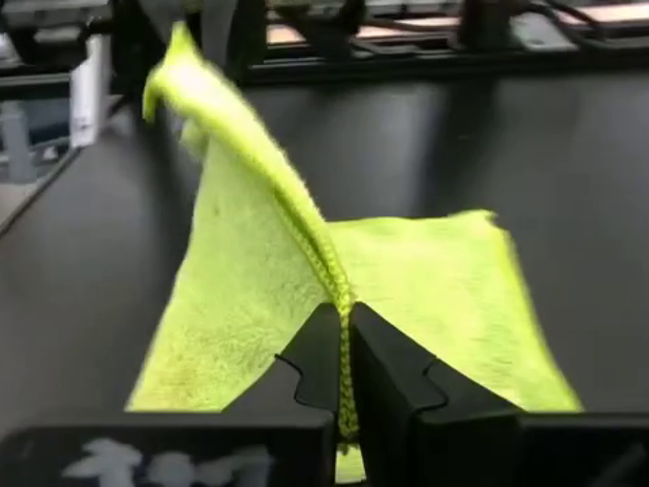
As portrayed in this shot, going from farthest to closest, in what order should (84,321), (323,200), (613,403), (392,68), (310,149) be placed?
(392,68) > (310,149) > (323,200) > (84,321) > (613,403)

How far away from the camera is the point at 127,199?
0.304 m

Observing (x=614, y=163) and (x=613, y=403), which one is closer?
(x=613, y=403)

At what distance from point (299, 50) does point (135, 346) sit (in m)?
0.344

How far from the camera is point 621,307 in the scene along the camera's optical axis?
0.215m

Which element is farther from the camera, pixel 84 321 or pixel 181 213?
pixel 181 213

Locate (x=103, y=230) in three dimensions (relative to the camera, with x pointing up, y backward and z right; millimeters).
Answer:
(8, -279, -145)

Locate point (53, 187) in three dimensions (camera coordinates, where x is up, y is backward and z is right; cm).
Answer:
(4.3, -32.1, -20.6)

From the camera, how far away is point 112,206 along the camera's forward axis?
0.299 meters

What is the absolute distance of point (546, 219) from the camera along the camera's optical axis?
0.262 m

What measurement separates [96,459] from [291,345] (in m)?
0.047

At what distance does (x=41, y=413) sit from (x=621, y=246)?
11.82 inches

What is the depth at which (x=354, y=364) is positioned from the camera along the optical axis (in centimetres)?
8.8

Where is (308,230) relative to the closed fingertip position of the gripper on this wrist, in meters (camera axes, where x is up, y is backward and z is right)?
(0.023, -0.008, -0.008)

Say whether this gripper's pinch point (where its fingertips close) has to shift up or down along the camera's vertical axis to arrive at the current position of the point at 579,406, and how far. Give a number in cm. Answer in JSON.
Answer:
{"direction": "down", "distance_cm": 4.6}

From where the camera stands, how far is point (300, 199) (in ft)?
0.396

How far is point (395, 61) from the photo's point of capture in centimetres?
42.1

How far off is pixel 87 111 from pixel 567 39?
0.440 metres

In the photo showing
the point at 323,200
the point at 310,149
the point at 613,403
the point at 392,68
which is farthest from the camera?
the point at 392,68

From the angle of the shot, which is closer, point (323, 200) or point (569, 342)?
point (569, 342)

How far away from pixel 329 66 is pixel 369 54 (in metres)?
0.040

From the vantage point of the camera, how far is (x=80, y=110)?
14.94 inches

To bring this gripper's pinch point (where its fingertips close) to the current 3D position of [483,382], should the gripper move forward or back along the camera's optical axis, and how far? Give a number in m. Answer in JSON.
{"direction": "forward", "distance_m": 0.076}

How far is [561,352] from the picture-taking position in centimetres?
19.9

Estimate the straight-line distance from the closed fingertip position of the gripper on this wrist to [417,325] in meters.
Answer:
0.110

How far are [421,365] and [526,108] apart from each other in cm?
34.7

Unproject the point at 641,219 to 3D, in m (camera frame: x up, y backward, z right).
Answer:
(0.013, -0.257, 0.179)
